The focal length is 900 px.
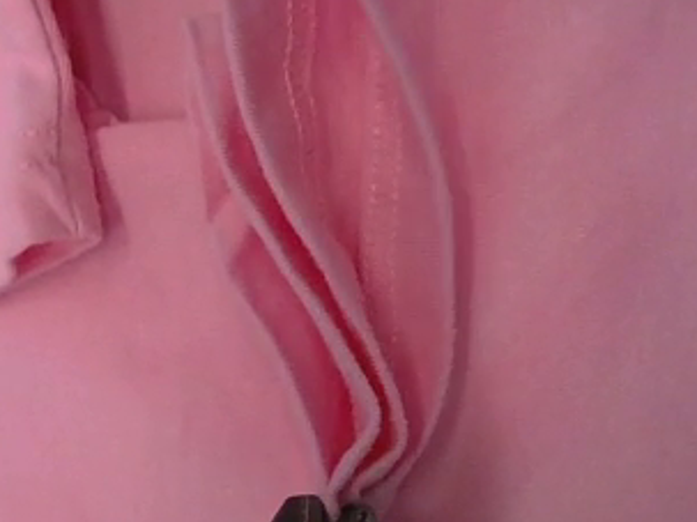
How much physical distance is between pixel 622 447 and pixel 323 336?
5.8 cm

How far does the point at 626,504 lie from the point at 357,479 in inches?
1.93

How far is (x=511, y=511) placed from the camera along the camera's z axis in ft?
0.53

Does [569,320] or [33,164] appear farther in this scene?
[33,164]

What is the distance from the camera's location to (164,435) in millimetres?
185

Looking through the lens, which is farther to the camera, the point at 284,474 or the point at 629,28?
the point at 284,474

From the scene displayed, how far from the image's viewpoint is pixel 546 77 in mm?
160

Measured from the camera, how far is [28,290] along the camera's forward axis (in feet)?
0.64

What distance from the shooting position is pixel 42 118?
0.18m

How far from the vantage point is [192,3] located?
0.19m

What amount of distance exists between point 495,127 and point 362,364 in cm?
4.9

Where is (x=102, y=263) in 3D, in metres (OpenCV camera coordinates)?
(-0.051, 0.001, 0.190)

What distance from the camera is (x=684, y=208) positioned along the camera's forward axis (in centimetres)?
15.3

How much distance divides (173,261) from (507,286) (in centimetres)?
6.8

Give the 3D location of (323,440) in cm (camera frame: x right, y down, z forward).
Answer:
(-0.5, 3.4, 16.9)

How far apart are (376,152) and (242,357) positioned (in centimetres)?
4.9

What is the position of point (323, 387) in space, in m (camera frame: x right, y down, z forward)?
(-0.005, 0.024, 0.171)

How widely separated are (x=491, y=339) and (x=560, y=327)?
13mm

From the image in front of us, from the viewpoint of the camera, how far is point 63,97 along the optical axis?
0.18m

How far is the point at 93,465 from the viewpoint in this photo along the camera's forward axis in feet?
0.63

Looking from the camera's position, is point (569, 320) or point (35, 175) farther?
point (35, 175)
